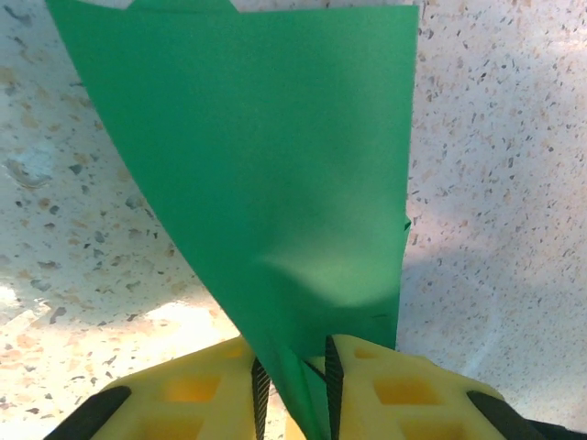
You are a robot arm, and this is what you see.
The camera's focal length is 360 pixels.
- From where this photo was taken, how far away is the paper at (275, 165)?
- 9.8 centimetres
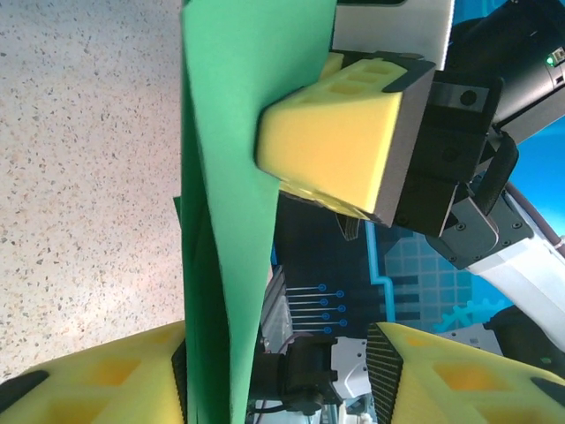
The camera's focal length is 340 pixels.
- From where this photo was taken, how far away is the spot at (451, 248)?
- 23.8 centimetres
